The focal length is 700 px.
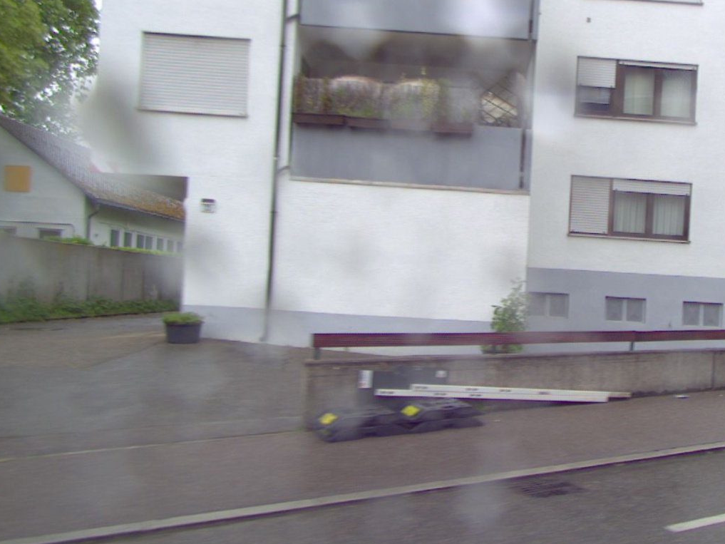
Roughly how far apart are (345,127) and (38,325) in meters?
8.33

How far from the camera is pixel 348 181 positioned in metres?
13.2

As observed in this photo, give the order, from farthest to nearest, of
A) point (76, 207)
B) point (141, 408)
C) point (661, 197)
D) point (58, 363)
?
point (76, 207)
point (661, 197)
point (58, 363)
point (141, 408)

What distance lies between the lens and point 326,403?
278 inches

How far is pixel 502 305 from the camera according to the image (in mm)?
12234

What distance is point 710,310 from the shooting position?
15685 millimetres

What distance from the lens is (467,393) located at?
7592mm

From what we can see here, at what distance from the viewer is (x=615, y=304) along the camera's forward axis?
1604 cm

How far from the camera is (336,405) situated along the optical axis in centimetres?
697

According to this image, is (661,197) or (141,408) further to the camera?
(661,197)

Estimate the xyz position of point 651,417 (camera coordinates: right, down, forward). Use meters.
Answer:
(3.32, 1.61, 7.62)

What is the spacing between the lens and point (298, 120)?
13361mm

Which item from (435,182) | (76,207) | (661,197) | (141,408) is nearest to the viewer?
(141,408)

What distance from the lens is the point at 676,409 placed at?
7.68 meters

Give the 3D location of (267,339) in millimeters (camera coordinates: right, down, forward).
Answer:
(-1658, 1191, 13351)

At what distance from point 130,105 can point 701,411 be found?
11044 millimetres

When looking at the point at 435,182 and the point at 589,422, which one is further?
the point at 435,182

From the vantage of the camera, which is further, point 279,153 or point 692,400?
point 279,153

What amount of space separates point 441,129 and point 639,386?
6342mm

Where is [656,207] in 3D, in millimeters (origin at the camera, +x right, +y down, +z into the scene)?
(7178, -1540, 16276)

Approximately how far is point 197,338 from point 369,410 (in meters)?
6.80

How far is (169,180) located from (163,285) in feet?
44.0

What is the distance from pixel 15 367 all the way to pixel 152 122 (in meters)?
5.30
